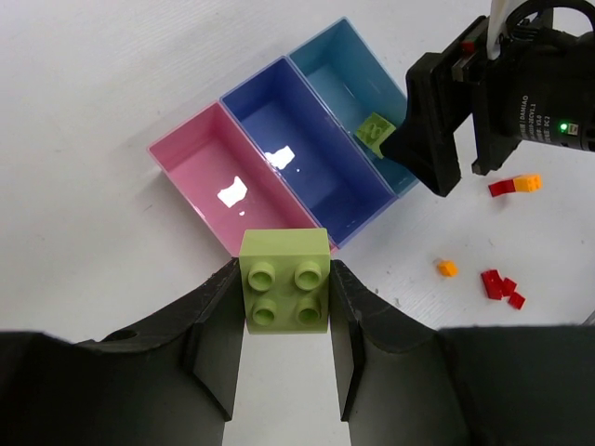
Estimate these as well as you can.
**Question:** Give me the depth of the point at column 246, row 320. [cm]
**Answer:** 13.8 centimetres

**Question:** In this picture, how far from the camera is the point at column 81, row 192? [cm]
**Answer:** 34.7 centimetres

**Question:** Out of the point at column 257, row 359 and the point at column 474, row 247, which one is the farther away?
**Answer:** The point at column 474, row 247

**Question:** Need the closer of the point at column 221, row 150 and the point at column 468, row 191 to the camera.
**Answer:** The point at column 221, row 150

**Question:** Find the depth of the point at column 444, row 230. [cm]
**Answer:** 42.2 centimetres

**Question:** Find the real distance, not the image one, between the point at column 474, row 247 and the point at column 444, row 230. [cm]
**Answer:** 4.3 centimetres

